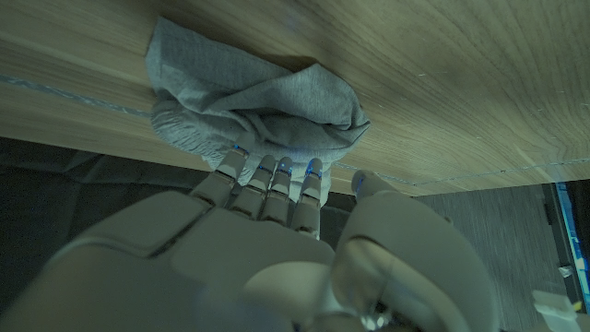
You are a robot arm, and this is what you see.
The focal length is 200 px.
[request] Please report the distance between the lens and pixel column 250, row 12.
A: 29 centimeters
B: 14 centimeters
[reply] B
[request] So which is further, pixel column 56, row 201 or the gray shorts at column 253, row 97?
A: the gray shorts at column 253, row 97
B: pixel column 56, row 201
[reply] B
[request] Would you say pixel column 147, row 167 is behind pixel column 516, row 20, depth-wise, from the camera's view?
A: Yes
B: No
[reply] A
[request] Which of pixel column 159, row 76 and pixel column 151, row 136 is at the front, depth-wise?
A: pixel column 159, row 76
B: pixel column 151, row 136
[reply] A
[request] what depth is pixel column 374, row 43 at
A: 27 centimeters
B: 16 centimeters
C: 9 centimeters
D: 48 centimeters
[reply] B
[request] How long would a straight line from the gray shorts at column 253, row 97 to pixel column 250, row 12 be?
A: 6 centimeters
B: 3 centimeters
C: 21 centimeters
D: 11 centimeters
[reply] A
